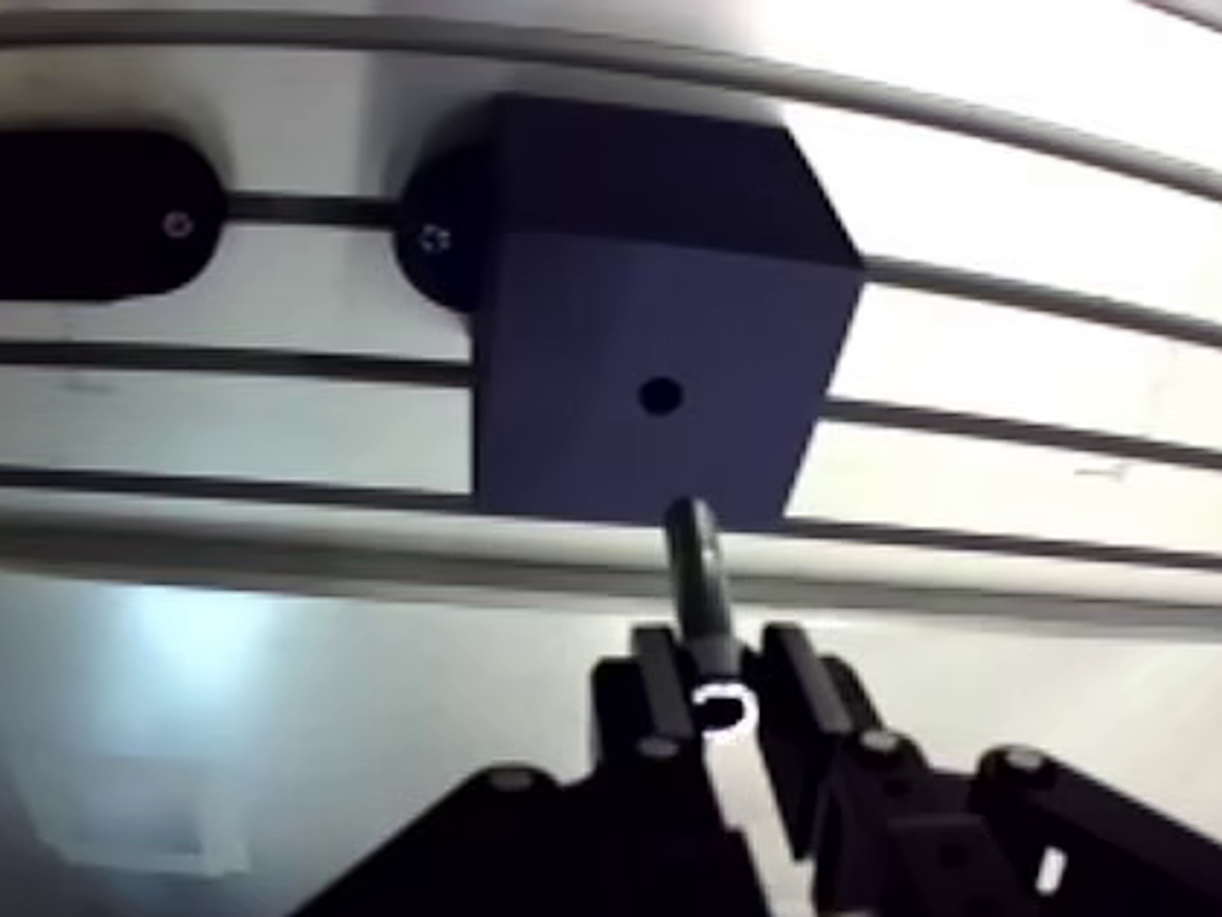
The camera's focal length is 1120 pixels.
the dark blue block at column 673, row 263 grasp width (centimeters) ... 7.6
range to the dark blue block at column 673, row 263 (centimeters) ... 21.2
